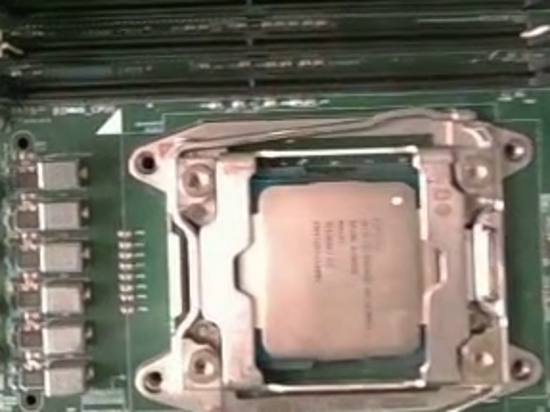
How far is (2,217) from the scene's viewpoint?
0.628 feet

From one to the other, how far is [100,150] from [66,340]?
48 millimetres

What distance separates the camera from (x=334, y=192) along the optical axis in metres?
0.188

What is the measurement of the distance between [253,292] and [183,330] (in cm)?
2.0

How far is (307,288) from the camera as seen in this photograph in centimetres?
19.0

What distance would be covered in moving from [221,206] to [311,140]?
2.9 cm

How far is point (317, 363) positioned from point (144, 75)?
0.278ft

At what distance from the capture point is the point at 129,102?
19.2 cm

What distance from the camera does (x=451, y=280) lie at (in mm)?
193

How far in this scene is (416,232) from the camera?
0.626 ft

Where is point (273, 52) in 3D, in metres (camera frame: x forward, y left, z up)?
(0.191, 0.001, 0.039)

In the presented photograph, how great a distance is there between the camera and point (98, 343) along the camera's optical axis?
195mm

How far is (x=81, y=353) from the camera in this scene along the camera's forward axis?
0.191 meters

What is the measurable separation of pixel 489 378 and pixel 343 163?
0.212 feet

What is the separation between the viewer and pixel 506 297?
0.201 m

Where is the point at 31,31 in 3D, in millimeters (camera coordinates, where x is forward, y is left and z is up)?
(187, 62, 44)

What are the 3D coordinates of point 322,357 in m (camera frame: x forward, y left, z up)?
(0.191, -0.011, -0.037)

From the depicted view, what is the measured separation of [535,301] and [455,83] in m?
0.060
